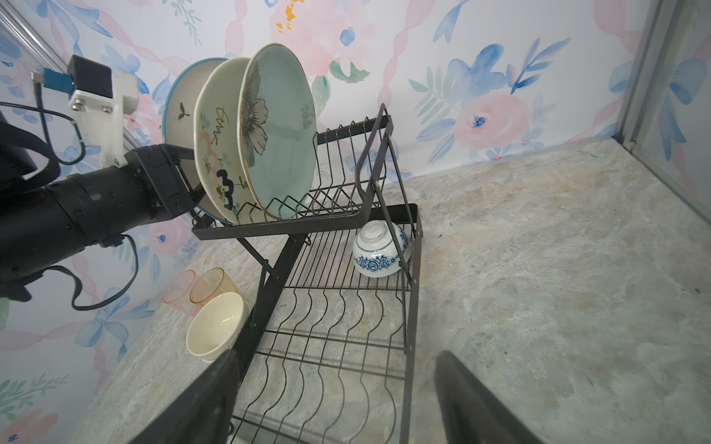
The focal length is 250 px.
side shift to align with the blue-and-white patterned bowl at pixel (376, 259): Right 7.4 centimetres
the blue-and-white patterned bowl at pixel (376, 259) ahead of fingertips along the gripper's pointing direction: 29.9 centimetres
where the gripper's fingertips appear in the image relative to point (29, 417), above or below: Above
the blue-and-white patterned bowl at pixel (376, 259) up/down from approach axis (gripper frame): Down 16.3 centimetres
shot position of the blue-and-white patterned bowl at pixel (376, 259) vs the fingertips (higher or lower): Higher
